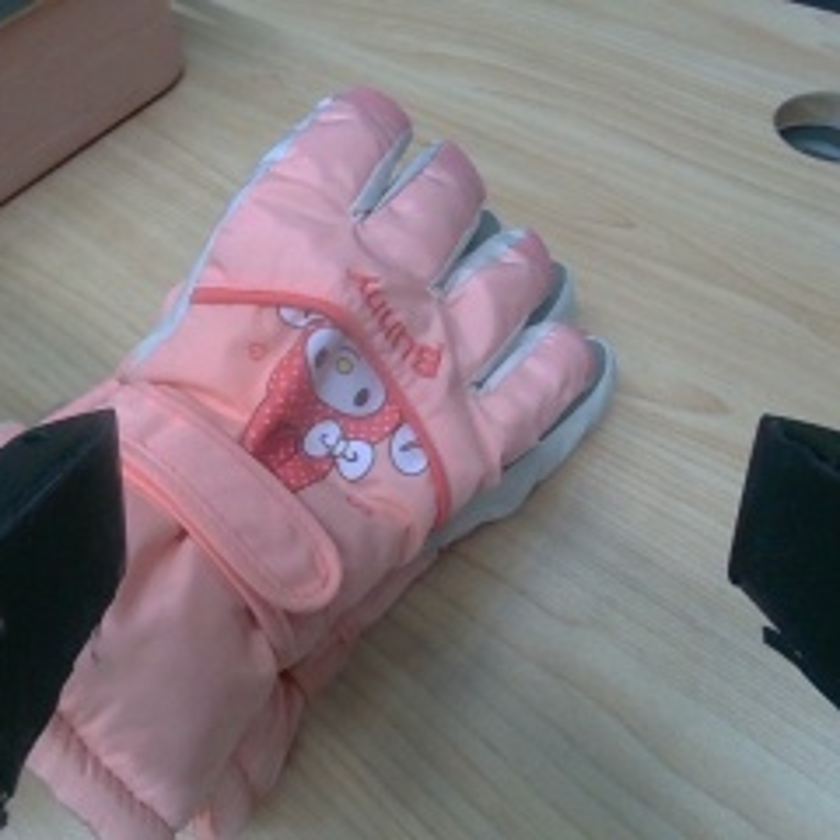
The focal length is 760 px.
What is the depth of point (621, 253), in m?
0.299
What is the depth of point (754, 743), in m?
0.200
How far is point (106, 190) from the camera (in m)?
0.351
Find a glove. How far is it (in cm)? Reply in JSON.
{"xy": [362, 386], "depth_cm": 18.9}
